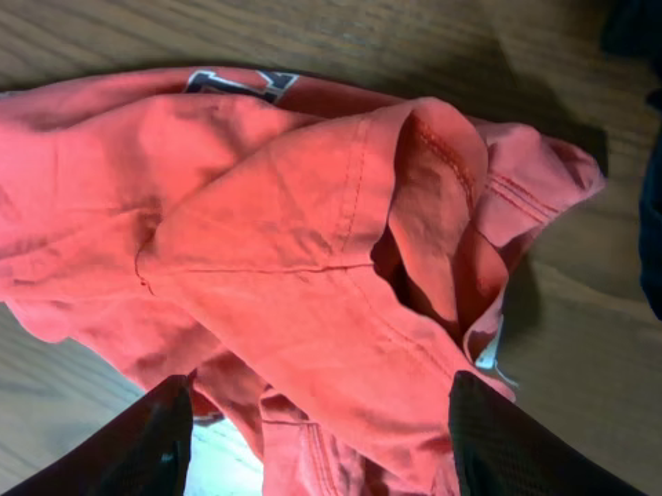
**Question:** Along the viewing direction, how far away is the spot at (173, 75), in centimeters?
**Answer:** 22.9 centimeters

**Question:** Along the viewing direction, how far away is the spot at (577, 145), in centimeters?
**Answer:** 21.3 centimeters

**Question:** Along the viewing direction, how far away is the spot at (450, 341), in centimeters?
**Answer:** 18.1 centimeters

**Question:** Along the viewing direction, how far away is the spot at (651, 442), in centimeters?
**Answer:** 24.2 centimeters

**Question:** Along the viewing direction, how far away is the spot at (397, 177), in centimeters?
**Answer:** 17.8 centimeters

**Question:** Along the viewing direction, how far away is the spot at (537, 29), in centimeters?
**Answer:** 20.5 centimeters

